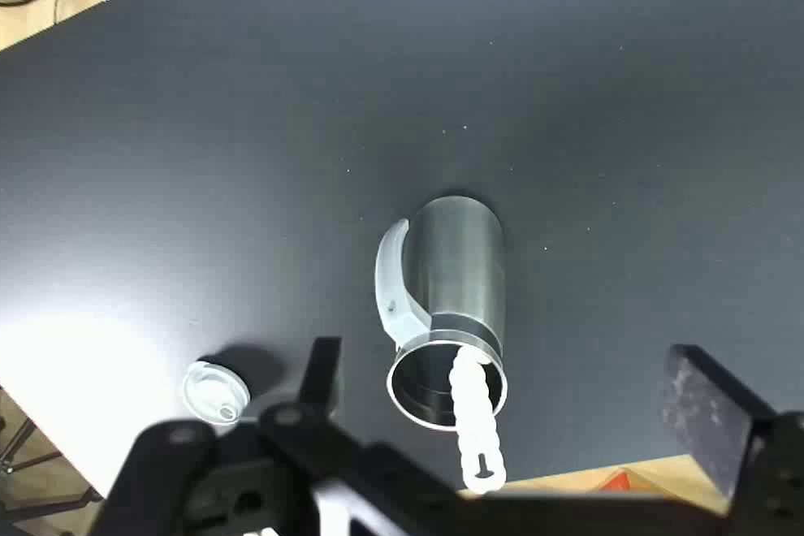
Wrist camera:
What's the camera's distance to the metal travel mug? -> 18.4 inches
